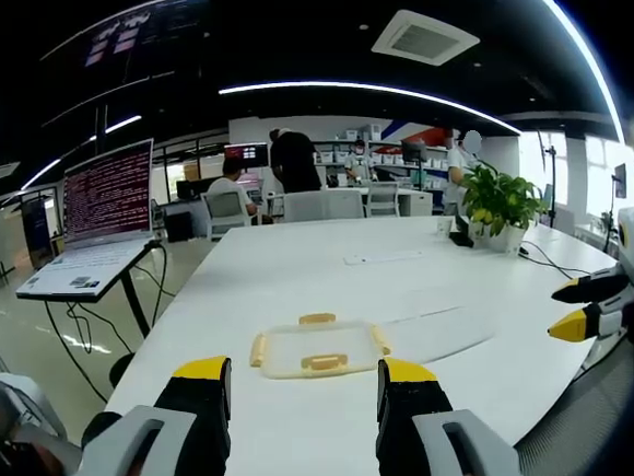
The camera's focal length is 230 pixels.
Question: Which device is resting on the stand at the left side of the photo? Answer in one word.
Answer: Laptop

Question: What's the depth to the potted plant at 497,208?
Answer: 639 millimeters

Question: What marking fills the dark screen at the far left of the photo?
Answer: Lines of small text

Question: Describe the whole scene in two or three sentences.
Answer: A wide-angle view shows a bright office or lab with a large white table, where a clear container with yellowish clips sits in front of black and yellow gripper tips. A leafy green plant and a laptop on a stand are at the sides. Several people are working among desks and shelves in the background, under a dark ceiling with strip lights.

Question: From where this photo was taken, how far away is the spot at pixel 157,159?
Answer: 4694 millimeters

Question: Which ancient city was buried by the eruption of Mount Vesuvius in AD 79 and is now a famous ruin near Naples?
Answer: Pompeii

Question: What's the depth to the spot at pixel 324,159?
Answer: 5662 millimeters

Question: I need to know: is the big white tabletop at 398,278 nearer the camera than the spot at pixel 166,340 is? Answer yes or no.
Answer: no

